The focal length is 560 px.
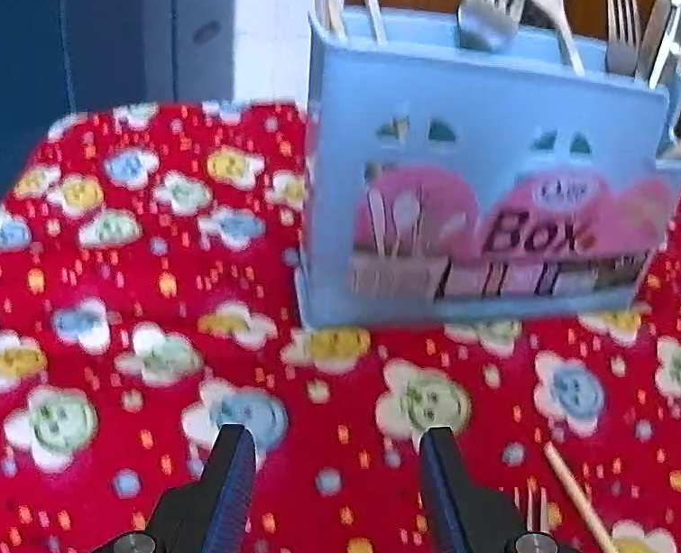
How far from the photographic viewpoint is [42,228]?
31.6cm

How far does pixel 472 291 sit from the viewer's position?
25.2cm

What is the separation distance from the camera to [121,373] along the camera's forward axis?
0.735 feet

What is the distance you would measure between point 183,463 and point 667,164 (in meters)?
0.245

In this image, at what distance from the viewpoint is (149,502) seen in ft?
0.586

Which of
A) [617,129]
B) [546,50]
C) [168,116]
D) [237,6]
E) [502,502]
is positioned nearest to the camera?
[502,502]

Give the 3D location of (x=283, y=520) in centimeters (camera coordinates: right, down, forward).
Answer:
(-2.0, 8.6, 18.4)

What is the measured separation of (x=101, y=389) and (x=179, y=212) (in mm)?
153

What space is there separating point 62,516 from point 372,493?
114mm

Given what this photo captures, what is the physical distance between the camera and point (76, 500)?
174 mm

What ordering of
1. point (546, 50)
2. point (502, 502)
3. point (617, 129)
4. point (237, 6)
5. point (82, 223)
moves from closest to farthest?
point (502, 502) < point (617, 129) < point (546, 50) < point (82, 223) < point (237, 6)

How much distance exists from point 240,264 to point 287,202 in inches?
2.64

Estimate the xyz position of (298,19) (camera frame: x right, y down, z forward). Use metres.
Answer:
(-0.112, -0.681, 1.365)

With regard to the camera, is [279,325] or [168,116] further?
[168,116]

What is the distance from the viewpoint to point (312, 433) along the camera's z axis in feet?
0.676

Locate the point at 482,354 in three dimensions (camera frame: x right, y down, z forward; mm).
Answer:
(62, 34, 238)

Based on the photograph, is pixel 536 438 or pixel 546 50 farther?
pixel 546 50

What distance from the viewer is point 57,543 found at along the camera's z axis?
0.160m

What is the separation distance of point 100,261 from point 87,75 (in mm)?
610

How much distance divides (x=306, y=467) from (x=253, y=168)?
9.32 inches

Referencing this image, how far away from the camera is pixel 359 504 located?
0.191 meters

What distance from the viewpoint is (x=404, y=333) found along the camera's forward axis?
248 millimetres
